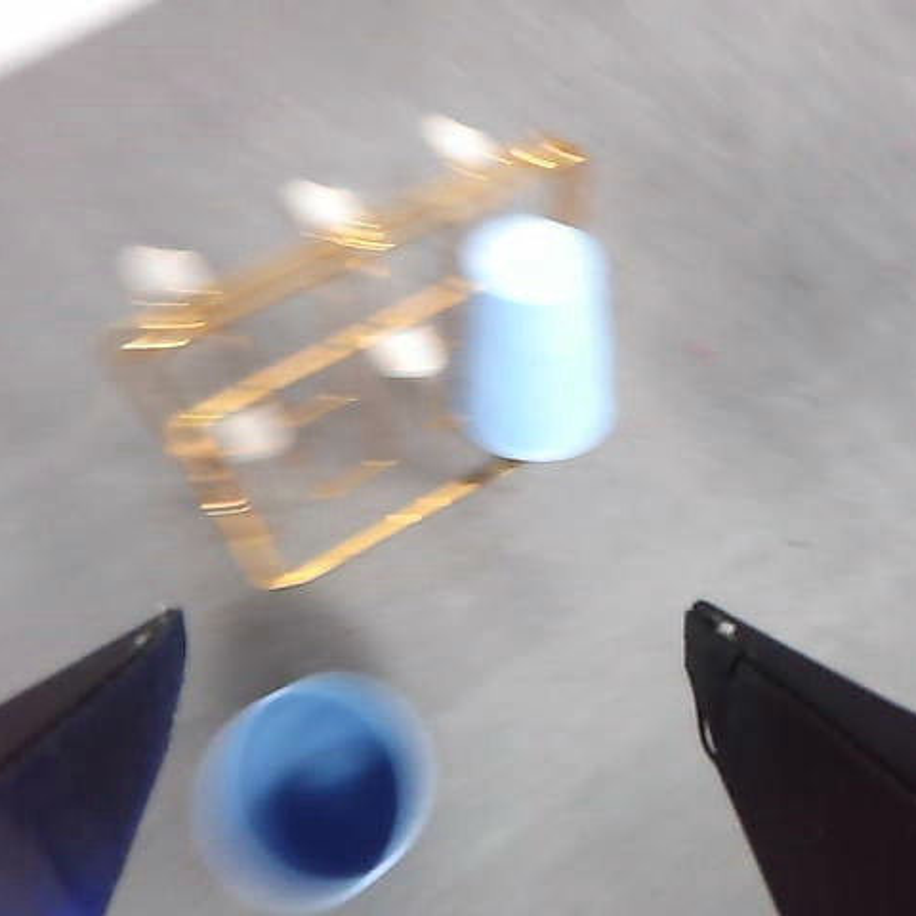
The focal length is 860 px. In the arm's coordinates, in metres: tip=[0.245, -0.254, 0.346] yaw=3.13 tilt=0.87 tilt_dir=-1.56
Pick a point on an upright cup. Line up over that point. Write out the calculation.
Upright cup: pixel (317, 787)
Spot straight below the gripper: (453, 854)
Gap right in the image: about -0.062 m
Gap up in the image: about 0.024 m
Image right, in the arm's axes = (cos(yaw), sin(yaw)) = (cos(3.13), sin(3.13)) = (-1.000, 0.012)
Image up, in the arm's axes = (-sin(yaw), cos(yaw)) = (-0.012, -1.000)
Move = gap right * image right + gap up * image up = -0.062 * (-1.000, 0.012) + 0.024 * (-0.012, -1.000) = (0.062, -0.025) m
New position = tip + move = (0.245, -0.254) + (0.062, -0.025) = (0.307, -0.279) m
Distance to move = sqrt(0.062^2 + (-0.025)^2) = 0.067 m
Lined up to begin with (within 0.02 m)? 0.067 >= 0.02, so no
